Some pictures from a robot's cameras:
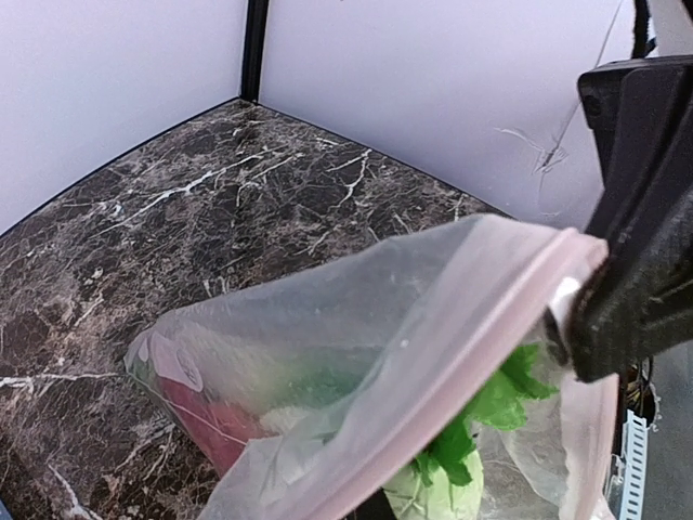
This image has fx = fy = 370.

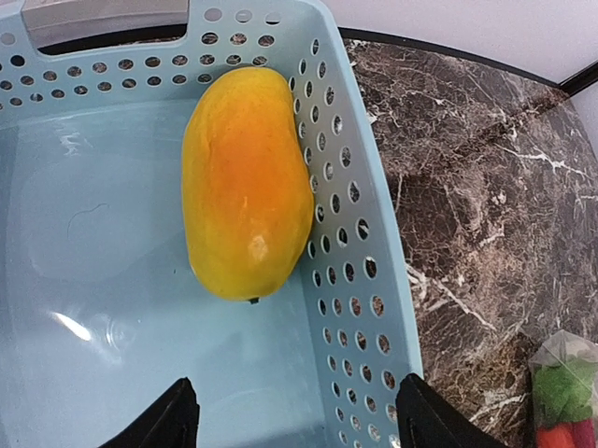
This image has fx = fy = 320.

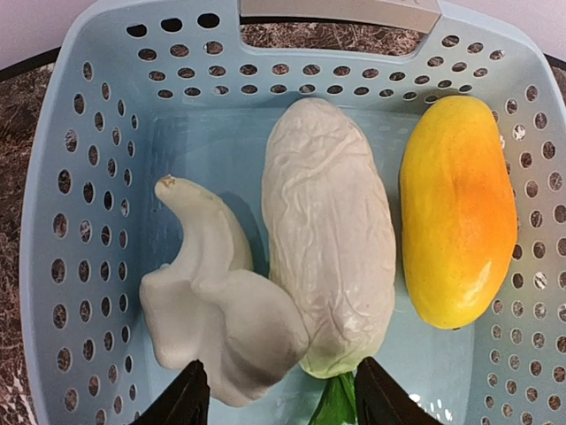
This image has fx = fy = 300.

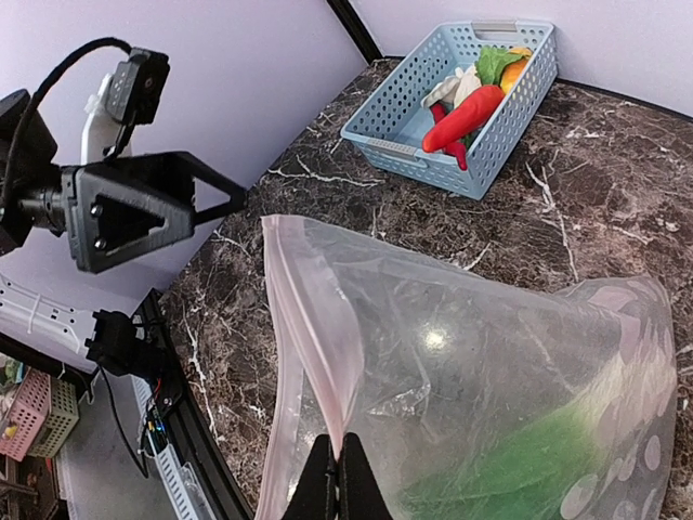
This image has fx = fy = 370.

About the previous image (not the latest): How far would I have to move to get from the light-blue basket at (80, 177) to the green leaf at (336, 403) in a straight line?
About 14.0 cm.

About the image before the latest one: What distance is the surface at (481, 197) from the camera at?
About 10.9 cm.

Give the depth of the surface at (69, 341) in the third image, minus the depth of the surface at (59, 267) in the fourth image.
-51.9 cm.

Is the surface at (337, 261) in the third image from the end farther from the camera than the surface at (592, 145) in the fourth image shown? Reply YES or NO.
NO.

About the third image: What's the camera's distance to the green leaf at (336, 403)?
About 11.5 cm.

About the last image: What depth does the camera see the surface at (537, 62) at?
About 38.1 cm.

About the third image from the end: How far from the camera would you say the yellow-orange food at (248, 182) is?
About 12.6 cm.

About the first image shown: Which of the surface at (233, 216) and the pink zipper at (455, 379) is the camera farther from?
The surface at (233, 216).

